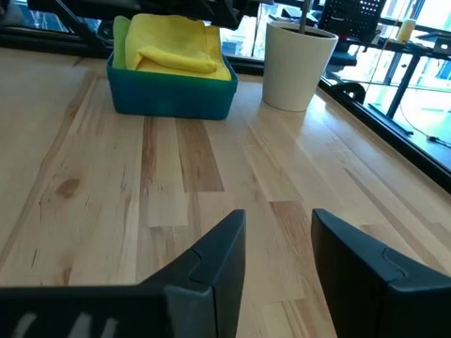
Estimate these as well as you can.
How far are you from the yellow towel at column 171, row 45? Measure from the fingertips. Round it.

~40 cm

For alignment with the green towel at column 121, row 23, what lateral step should the arm take? Round it.

19 cm to the left

How much more must the gripper move forward for its fingers to be level with the green towel at column 121, row 23? Round it.

~37 cm

wrist cam: the green towel at column 121, row 23 above or below the jaws' center line, how far
Round it.

10 cm up

